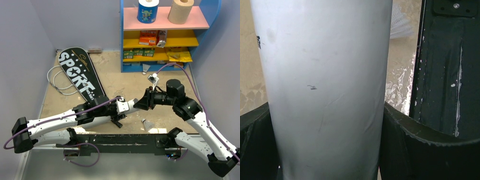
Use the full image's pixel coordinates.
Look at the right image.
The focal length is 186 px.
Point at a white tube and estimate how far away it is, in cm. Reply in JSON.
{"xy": [324, 61], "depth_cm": 6.7}
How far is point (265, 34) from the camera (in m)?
0.07
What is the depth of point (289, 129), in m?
0.08
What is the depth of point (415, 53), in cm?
31.9
